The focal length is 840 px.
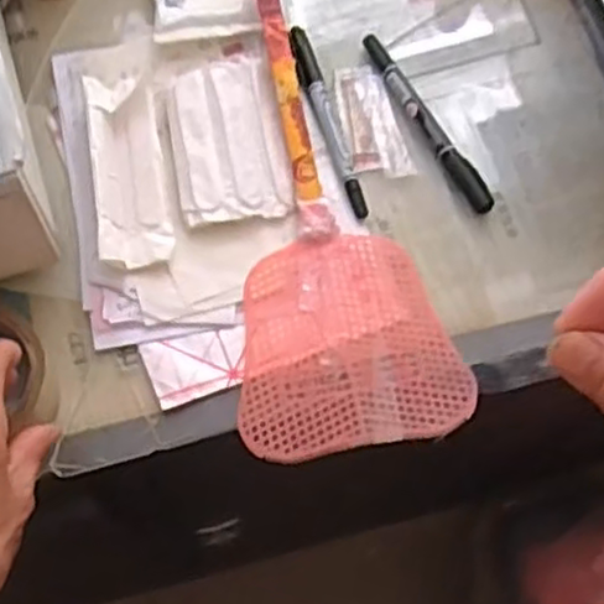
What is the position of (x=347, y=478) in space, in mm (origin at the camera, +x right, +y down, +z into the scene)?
(65, 261, 1234)

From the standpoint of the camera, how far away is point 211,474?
47.15 inches

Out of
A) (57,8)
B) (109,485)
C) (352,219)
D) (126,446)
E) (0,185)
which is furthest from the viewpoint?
(109,485)

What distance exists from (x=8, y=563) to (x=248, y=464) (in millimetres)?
866

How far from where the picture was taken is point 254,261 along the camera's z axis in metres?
0.51

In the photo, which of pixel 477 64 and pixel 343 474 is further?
pixel 343 474

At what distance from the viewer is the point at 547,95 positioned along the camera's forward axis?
0.57 meters

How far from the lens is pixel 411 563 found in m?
1.21

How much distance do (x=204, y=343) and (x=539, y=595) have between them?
2.236 ft

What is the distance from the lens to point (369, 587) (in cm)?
120.6

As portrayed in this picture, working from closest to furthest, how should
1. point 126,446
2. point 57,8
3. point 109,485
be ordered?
point 126,446
point 57,8
point 109,485

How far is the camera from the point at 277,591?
47.09 inches

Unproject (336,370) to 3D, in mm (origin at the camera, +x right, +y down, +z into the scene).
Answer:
(18, 41, 489)

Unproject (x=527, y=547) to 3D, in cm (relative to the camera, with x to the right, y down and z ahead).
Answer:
(26.3, 29.2, 101.0)

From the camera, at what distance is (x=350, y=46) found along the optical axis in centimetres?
57.7

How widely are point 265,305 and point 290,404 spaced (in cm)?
6.1

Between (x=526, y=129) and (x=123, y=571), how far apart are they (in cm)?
84.2

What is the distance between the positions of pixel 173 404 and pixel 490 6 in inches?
13.17

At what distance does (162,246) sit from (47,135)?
0.381 feet

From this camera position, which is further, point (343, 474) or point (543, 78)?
point (343, 474)

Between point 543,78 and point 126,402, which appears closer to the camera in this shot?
point 126,402

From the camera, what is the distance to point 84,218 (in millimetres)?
509

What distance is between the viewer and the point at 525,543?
3.326 ft
